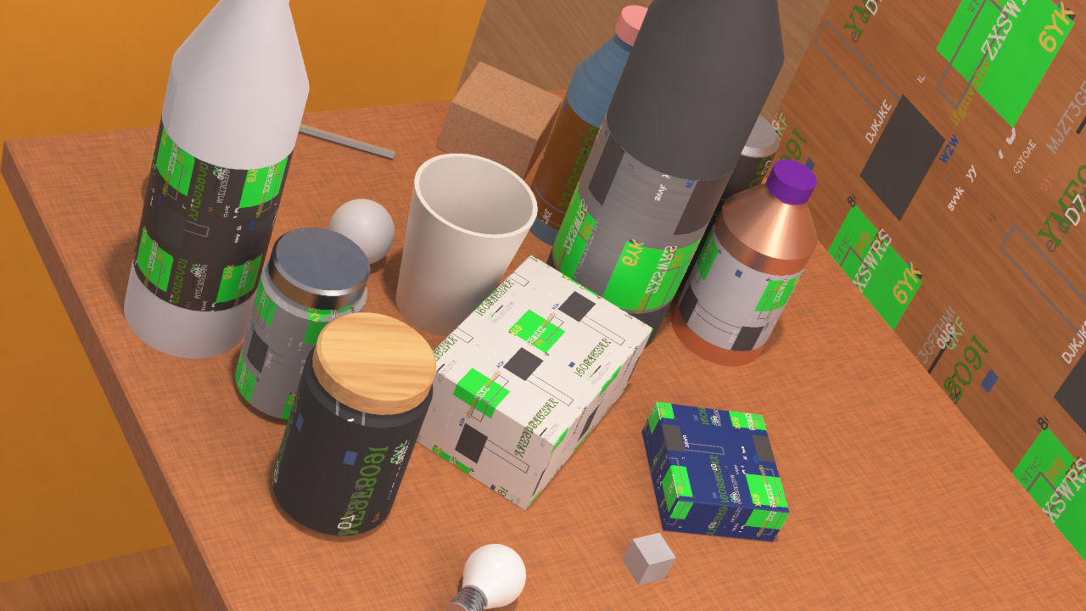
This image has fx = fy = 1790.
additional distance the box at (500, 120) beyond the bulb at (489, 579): 29.2 centimeters
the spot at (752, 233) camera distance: 116.1 centimeters
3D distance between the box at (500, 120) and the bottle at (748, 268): 22.6 centimeters
